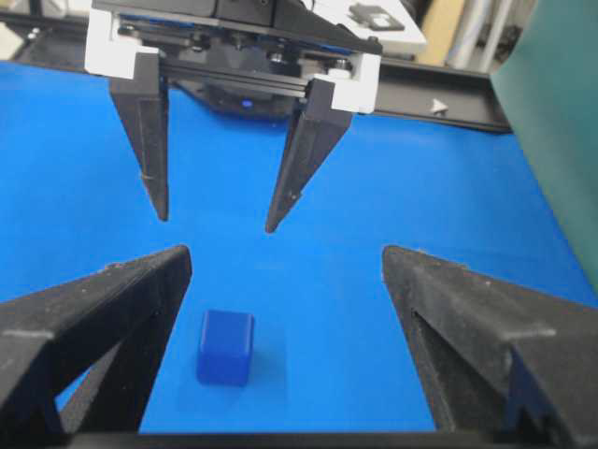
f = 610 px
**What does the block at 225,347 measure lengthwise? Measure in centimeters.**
Around 5.4 cm long.

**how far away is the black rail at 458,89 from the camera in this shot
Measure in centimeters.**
Somewhere near 92.9 cm.

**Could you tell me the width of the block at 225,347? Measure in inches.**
Something like 1.5 in.

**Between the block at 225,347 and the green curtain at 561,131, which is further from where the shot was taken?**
The green curtain is more distant.

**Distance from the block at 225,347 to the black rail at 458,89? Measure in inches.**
Just about 25.9 in.

